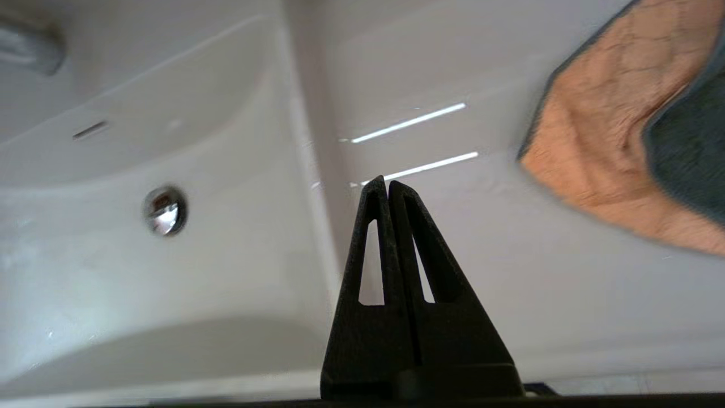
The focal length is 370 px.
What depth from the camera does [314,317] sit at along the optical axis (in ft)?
1.30

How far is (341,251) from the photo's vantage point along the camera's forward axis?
30.7 cm

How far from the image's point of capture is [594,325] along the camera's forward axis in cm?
28.6

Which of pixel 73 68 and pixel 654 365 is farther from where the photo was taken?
pixel 73 68

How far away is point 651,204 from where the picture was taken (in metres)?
0.26

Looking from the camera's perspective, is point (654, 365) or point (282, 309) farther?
point (282, 309)

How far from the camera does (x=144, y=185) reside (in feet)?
1.68

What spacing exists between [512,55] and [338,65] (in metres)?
0.17

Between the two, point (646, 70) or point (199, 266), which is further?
point (199, 266)

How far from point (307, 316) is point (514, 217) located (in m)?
0.24

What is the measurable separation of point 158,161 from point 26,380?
1.336ft

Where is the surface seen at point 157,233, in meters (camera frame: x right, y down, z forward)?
(-0.281, 0.038, 0.495)

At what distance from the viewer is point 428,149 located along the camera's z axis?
339mm

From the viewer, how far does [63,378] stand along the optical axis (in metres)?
0.52

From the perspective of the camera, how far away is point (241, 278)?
0.44 m

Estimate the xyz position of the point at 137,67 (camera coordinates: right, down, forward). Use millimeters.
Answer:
(-230, -140, 368)

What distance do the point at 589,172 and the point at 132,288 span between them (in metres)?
0.57
